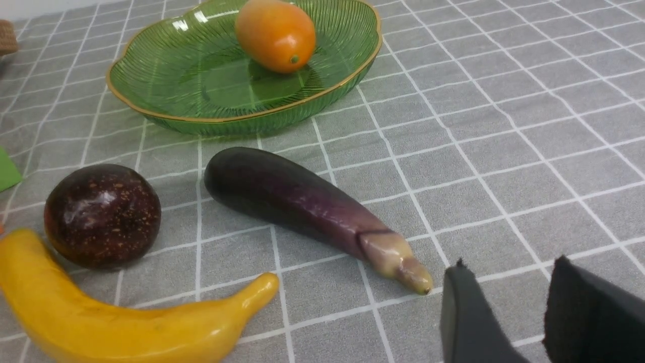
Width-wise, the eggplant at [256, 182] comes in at 3 centimeters.
